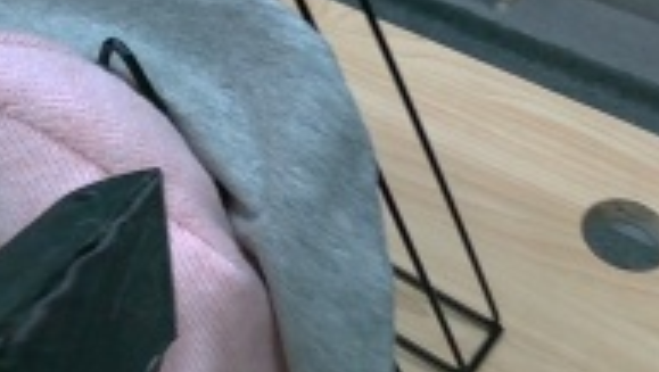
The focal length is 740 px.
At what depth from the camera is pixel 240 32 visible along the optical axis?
0.190m

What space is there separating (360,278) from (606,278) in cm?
21.4

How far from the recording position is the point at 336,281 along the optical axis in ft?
0.624

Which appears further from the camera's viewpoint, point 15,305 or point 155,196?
point 155,196

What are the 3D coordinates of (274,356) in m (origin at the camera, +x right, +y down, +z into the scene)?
(-0.014, 0.045, 0.203)

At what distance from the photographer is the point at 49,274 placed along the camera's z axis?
2.78 inches

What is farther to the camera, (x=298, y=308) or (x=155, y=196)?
(x=298, y=308)

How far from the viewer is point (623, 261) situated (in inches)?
14.50

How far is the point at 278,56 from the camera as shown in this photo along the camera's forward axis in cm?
18.8

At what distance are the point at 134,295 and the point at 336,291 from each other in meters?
0.109

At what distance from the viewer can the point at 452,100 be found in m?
0.454

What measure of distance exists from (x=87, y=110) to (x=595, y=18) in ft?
4.940

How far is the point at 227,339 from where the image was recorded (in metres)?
0.187

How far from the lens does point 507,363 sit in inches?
13.05

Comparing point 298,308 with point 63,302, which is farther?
point 298,308

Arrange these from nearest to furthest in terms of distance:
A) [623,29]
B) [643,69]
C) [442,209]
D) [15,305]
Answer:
[15,305]
[442,209]
[643,69]
[623,29]

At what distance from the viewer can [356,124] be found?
0.192m

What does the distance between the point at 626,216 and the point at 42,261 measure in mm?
375

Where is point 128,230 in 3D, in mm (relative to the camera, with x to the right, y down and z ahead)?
(-21, 5, 82)

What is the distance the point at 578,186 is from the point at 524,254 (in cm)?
6.1

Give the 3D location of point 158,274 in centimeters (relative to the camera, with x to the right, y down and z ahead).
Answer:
(-2.0, 1.0, 9.1)

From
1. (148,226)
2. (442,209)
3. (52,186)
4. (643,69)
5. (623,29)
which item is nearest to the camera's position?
(148,226)

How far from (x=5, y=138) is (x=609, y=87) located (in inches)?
52.62
